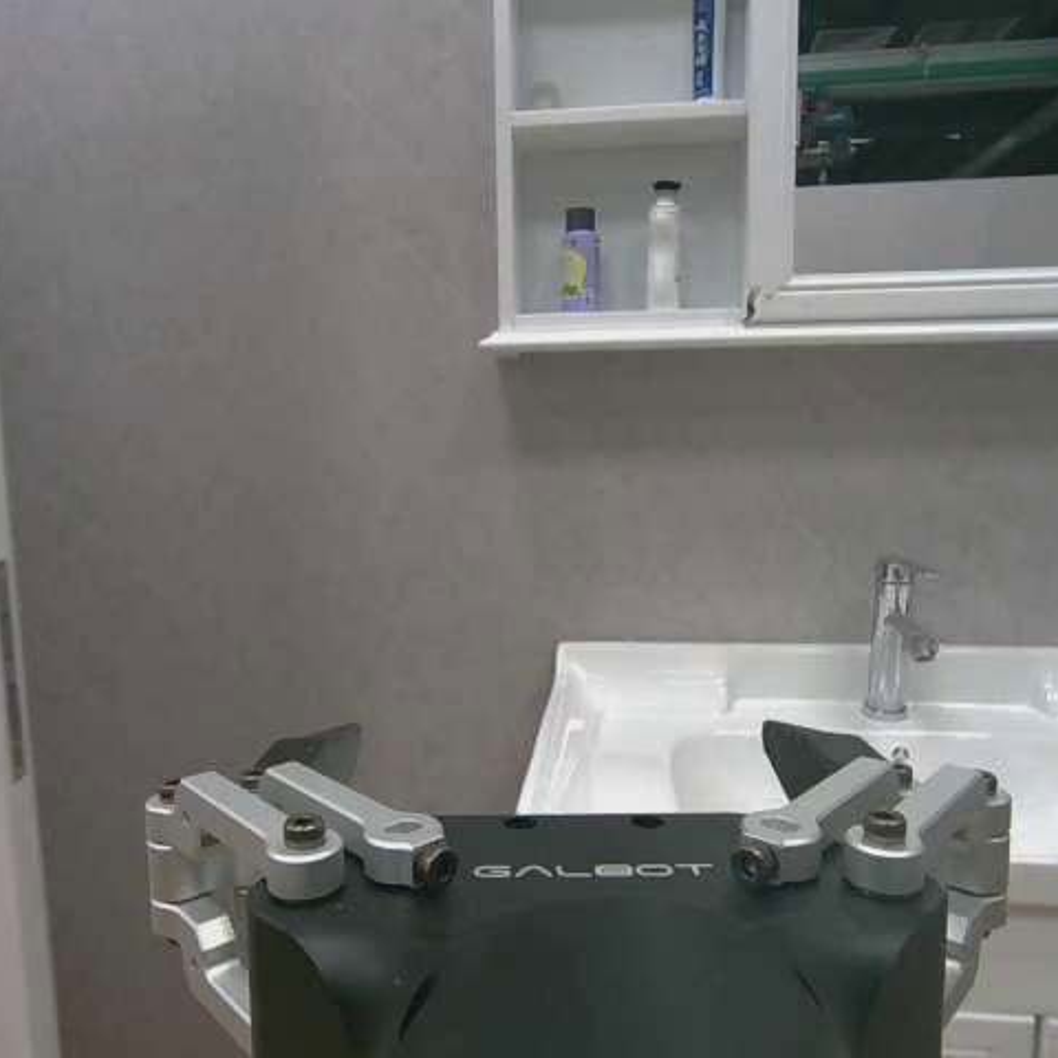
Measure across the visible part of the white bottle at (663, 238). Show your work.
Actual size ≈ 13.6 cm
Edge pixels: (663, 181), (663, 309)
Size in pixels = 309 - 181 = 128 px
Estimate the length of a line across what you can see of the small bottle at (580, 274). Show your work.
Actual size ≈ 11.2 cm
Edge pixels: (580, 208), (580, 311)
Size in pixels = 311 - 208 = 103 px
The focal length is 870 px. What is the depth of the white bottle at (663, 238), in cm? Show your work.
Distance from the camera = focal length × actual size / size in pixels = 870 × 13.6 / 128 = 92.4 cm
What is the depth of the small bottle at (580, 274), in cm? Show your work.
Distance from the camera = focal length × actual size / size in pixels = 870 × 11.2 / 103 = 94.6 cm
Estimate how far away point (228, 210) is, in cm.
103.9
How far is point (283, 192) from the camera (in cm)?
103.0
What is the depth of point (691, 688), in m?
1.01
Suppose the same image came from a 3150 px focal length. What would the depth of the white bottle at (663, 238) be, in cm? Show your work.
Distance from the camera = focal length × actual size / size in pixels = 3150 × 13.6 / 128 = 334.7 cm
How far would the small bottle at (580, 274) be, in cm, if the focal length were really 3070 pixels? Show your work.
Distance from the camera = focal length × actual size / size in pixels = 3070 × 11.2 / 103 = 333.8 cm
